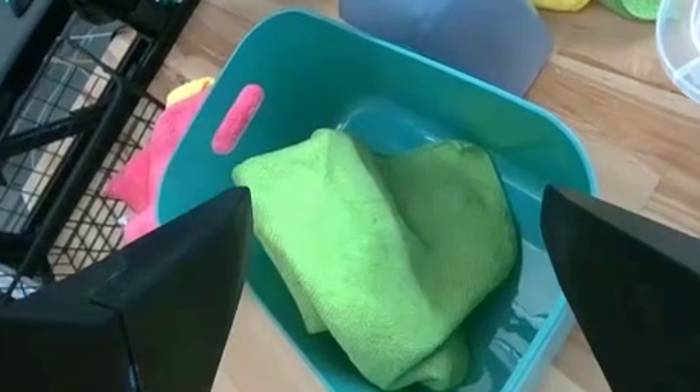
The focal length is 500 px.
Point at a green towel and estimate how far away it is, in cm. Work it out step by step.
Location: (385, 230)
Opposite edges: (293, 297), (508, 208)
Apparent size = √((508 - 293)² + (297 - 208)²) = 233 px
True size ≈ 14.6 cm
Depth = focal length × true size / apparent size = 500 × 14.6 / 233 = 31.3 cm
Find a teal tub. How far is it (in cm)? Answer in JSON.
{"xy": [341, 81], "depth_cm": 40.1}
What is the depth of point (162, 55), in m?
0.68
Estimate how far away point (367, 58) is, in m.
0.33
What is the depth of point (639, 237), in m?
0.08
